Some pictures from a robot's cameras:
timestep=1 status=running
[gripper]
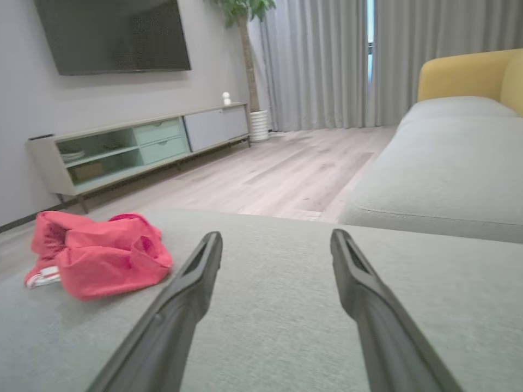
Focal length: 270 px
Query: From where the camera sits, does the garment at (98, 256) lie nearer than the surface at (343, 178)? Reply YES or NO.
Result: YES
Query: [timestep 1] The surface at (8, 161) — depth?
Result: 6 feet
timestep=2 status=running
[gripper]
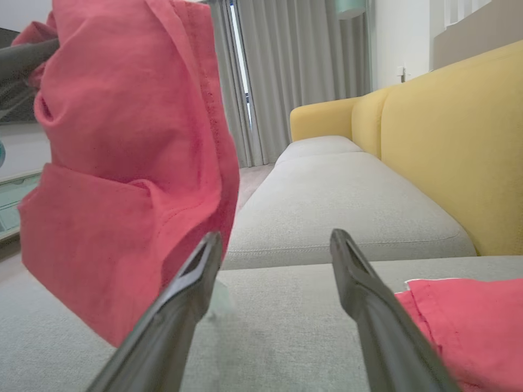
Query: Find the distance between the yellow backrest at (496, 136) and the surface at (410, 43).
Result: 5 feet
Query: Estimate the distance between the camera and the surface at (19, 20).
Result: 7 feet
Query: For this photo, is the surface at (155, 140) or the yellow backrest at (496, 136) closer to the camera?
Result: the surface at (155, 140)
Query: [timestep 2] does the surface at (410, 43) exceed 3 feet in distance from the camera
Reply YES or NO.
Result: YES
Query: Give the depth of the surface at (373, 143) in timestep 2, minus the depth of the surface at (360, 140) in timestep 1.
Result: -4 feet
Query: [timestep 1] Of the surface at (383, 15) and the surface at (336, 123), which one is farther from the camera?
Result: the surface at (336, 123)
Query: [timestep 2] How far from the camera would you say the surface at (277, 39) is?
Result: 11 feet
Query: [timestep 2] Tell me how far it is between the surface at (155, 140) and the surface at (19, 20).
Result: 10 feet
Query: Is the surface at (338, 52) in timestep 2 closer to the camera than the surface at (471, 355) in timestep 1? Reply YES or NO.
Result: NO
